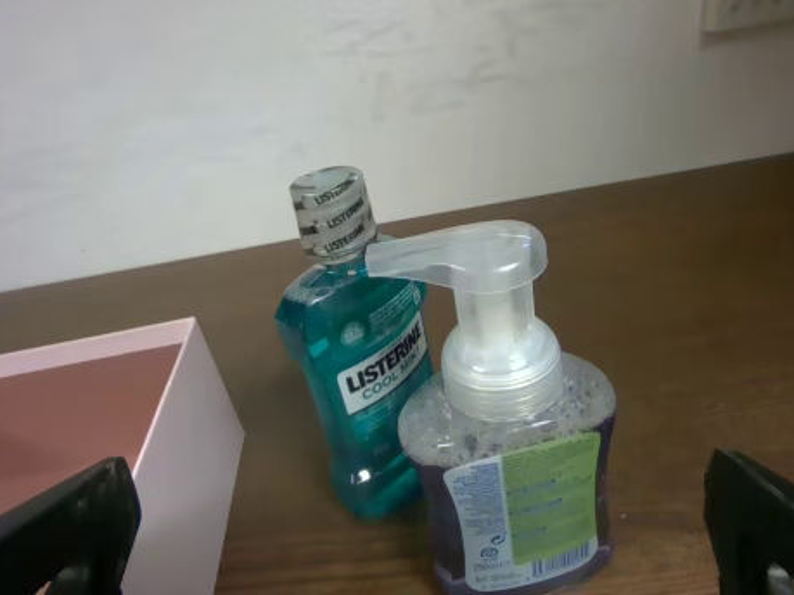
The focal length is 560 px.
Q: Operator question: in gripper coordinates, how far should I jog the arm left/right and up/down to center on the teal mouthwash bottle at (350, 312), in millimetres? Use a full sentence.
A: The sideways and vertical offset from the gripper's axis to the teal mouthwash bottle at (350, 312) is 24 mm left and 38 mm down.
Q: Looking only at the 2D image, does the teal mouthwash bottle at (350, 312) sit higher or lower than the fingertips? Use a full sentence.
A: In the 2D image, the teal mouthwash bottle at (350, 312) appears higher than the fingertips.
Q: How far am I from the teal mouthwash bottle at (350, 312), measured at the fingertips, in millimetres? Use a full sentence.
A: The teal mouthwash bottle at (350, 312) is located 144 mm from the end effector's fingertips.
